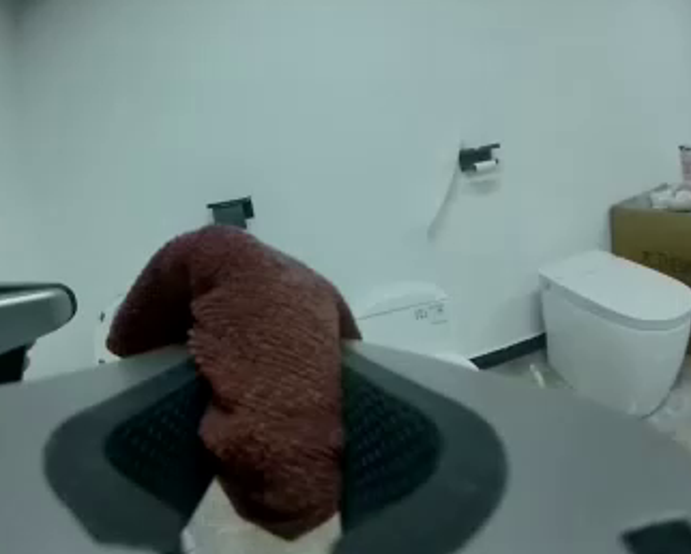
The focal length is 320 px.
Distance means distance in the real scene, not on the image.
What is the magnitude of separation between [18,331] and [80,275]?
1.693m

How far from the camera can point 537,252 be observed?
162.9cm

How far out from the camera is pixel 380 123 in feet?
4.374

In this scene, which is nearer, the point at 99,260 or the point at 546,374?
the point at 99,260

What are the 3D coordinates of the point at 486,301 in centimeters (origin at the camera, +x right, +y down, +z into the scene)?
(70.5, 14.2, 166.3)

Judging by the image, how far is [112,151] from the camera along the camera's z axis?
46.99 inches

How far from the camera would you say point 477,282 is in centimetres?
162.4

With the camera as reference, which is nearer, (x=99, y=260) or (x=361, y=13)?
(x=361, y=13)

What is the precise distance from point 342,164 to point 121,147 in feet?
3.497

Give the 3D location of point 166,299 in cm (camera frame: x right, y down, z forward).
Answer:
(-5.4, 0.9, 9.2)

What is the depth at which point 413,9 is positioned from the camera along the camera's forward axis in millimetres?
1189

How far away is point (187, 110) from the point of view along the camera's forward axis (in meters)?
1.192

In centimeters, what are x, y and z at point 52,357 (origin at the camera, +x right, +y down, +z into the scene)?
(-136.9, 49.5, 122.4)

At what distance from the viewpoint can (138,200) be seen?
1.286 m

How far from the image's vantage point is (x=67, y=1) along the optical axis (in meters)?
0.878

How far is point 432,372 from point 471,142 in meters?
1.575

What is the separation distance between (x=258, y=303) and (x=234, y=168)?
1.391 meters

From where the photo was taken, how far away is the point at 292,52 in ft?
3.872

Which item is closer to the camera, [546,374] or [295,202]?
[295,202]

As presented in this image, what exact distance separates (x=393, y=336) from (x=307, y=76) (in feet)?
3.723

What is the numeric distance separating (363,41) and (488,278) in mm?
1278
